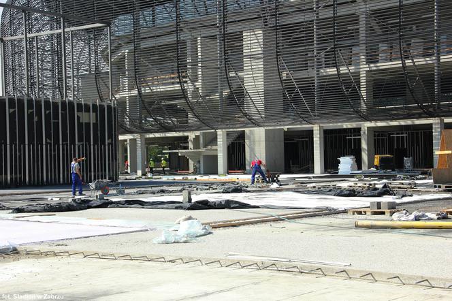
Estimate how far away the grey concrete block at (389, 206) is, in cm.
1715.6
